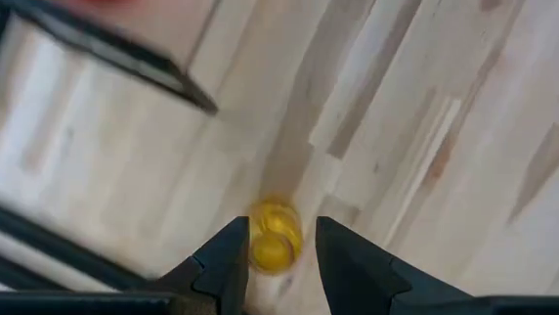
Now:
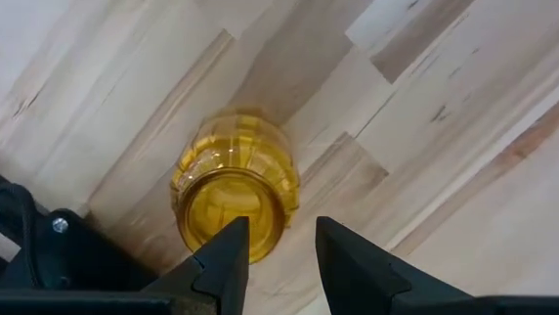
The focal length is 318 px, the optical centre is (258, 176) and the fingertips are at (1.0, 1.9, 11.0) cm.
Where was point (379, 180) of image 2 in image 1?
[357, 216]
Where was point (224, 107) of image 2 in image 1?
[254, 202]
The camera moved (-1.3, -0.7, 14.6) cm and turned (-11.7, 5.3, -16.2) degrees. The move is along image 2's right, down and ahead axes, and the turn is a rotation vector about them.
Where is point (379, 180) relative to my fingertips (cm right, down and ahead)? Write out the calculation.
Same point in image 1: (357, 216)
Lens distortion: small
Without the rotation = (357, 216) rotated by (11.7, -5.3, 16.2) degrees = (319, 173)
Parallax in x = 319 - 379 = -60 px
Pixels from centre = 319 - 258 = 61 px
Depth = (focal length * move right - pixels from centre * move ahead) / parallax = (318 * (-1.3) - 61 * 14.6) / (-60) = (-413.4 - 890.6) / (-60) = -1304 / (-60) = 21.7 cm
Right of the camera = (x - centre x) * depth / focal length = (379 - 258) * 21.7 / 318 = 8.3 cm
Down from the camera = (y - centre y) * depth / focal length = (180 - 176) * 21.7 / 318 = 0.3 cm
Offset = (right, down, depth) - fingertips = (8.3, 0.3, 21.7) - (1.0, 1.9, 11.0) = (7.3, -1.6, 10.7) cm
Is that point where the fingertips would close? no
